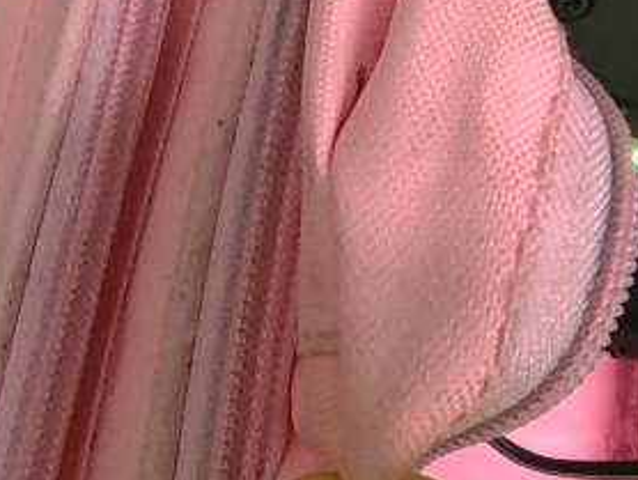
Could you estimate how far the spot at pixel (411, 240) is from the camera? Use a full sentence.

The distance between the lens and the spot at pixel (411, 240) is 8.4 cm.

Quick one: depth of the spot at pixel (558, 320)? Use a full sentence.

The distance between the lens and the spot at pixel (558, 320) is 8.3 cm.

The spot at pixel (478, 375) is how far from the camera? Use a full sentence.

The depth of the spot at pixel (478, 375) is 8.1 cm.

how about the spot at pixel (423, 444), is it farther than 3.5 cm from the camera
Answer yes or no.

yes

